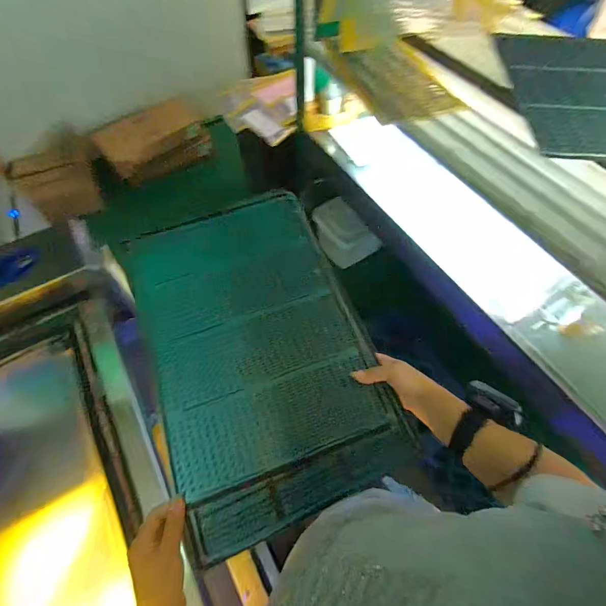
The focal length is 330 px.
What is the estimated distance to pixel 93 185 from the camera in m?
1.85

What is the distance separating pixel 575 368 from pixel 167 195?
2501 mm

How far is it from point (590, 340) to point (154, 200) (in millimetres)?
2374

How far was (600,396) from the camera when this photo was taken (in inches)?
41.16

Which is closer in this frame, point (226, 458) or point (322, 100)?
point (226, 458)

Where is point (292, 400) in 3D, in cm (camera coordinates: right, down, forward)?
(-1.6, 14.5, 48.8)

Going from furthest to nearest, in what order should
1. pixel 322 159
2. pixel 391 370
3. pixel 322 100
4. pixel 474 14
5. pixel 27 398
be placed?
1. pixel 322 159
2. pixel 322 100
3. pixel 27 398
4. pixel 474 14
5. pixel 391 370

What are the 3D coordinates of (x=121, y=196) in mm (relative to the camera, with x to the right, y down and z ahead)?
(-1136, -670, 2054)

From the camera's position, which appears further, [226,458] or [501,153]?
[501,153]

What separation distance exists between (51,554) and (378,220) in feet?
4.88

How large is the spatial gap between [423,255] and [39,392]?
1.28m

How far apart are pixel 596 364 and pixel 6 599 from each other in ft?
5.26

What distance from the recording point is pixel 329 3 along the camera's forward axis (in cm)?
103.0

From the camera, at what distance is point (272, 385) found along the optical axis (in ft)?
1.61

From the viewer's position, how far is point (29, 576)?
69.0 cm

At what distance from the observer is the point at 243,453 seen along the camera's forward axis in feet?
1.50

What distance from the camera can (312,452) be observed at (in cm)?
47.1

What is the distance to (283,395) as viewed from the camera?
19.18 inches

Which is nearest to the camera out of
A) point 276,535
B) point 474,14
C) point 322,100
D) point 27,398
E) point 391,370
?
point 276,535

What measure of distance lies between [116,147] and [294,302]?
7.095 ft

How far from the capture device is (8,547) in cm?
68.6

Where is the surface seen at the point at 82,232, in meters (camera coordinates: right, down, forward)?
(-0.527, -0.167, 0.781)

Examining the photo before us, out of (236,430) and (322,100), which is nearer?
(236,430)
